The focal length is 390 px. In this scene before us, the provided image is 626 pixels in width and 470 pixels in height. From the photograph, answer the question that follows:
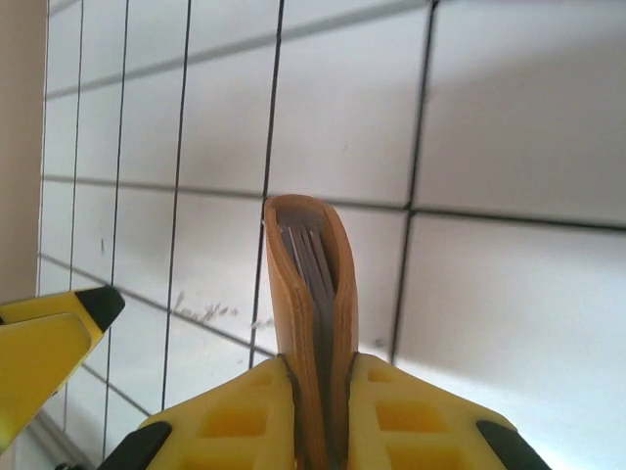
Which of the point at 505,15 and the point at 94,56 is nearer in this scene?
the point at 505,15

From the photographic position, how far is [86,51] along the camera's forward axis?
0.409 meters

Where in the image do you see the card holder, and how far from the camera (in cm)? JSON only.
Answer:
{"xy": [303, 285], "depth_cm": 9.3}

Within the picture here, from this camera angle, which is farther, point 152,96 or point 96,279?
point 96,279

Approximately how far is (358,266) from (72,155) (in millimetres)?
387

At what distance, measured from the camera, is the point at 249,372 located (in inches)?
3.24

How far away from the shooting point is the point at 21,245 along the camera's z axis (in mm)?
519

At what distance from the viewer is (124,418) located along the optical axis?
367mm

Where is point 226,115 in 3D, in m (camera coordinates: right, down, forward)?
(-0.061, -0.087, 0.272)

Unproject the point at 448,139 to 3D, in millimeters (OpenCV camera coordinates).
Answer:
(63, -46, 178)

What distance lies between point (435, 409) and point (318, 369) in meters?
0.030

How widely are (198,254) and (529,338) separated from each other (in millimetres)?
224

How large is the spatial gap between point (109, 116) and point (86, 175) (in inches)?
2.93

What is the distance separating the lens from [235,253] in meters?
0.268

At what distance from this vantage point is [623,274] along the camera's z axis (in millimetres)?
140

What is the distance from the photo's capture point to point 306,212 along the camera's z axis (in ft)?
0.376

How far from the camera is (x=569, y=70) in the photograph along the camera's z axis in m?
0.149

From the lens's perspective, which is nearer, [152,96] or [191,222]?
[191,222]
